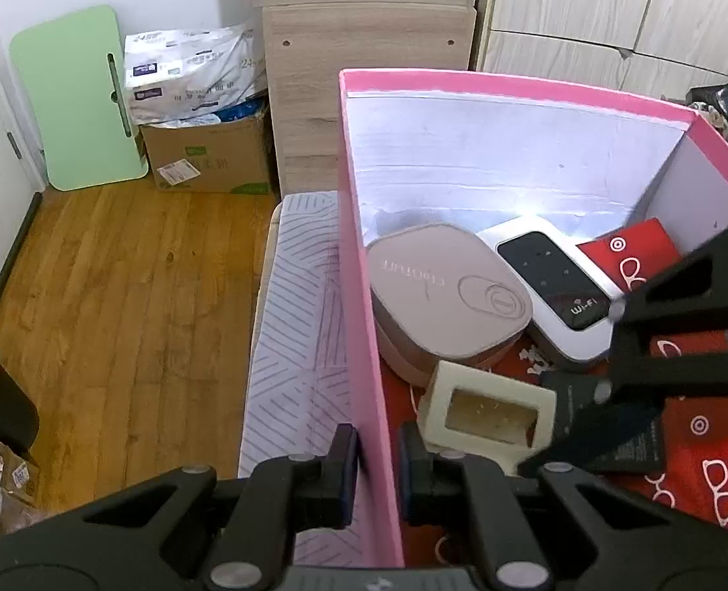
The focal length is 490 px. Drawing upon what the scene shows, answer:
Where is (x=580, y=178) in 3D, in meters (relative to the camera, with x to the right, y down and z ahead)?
(0.125, -0.069, 0.258)

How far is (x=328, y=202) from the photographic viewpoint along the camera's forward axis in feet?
0.946

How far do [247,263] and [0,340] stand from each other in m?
0.749

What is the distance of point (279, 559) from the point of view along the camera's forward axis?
0.059m

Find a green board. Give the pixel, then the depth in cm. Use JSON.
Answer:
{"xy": [75, 100], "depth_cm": 121.3}

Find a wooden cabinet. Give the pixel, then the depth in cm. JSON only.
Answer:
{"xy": [369, 48], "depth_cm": 96.0}

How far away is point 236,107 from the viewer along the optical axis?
1.202m

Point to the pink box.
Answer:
[363,309]

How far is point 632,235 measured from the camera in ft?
0.855

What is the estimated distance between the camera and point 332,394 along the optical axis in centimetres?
20.8

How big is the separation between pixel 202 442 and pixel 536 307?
2.835 feet

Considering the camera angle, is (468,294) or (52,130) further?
(52,130)

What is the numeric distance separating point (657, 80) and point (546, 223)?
3.574ft

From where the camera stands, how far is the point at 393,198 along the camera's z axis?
0.853ft

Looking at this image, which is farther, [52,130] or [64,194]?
[64,194]

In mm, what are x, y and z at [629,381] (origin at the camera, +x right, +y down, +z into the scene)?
(74, 23, 120)

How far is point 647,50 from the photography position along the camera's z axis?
921mm

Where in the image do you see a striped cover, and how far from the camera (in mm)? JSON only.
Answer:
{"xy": [297, 322], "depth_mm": 235}

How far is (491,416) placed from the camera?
181mm

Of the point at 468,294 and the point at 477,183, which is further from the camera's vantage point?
the point at 477,183

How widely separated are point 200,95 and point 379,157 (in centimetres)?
107.7
